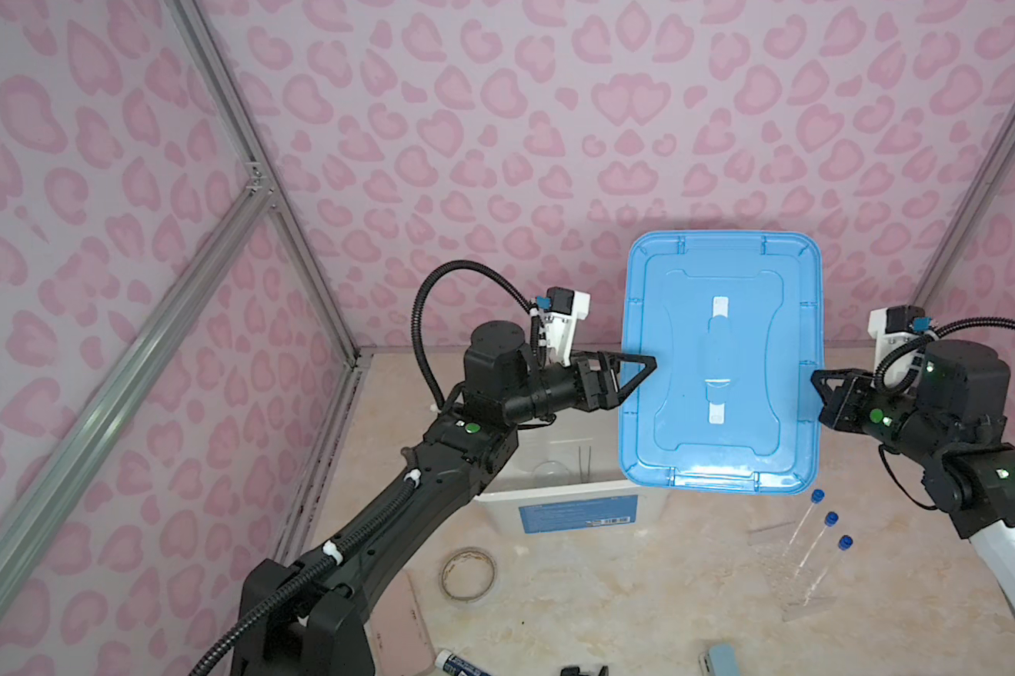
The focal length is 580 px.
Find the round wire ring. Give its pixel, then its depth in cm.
(468, 574), 92.1 cm
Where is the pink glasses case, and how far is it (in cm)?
(399, 629), 83.5 cm
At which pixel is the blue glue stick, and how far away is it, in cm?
(445, 660), 81.1 cm
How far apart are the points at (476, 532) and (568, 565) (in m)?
0.166
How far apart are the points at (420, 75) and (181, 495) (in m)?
0.688
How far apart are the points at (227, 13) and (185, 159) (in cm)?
20.6
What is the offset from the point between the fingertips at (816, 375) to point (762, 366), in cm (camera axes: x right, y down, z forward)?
-6.4, -1.2, 0.8
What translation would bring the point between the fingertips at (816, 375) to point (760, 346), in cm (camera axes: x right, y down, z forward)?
-6.5, -3.8, 1.5
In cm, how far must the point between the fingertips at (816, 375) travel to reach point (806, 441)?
8.3
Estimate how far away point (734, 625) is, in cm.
86.4
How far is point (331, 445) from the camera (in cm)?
111.1
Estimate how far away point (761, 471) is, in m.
0.722
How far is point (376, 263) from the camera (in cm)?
110.2
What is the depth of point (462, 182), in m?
0.986
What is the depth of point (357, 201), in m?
1.002
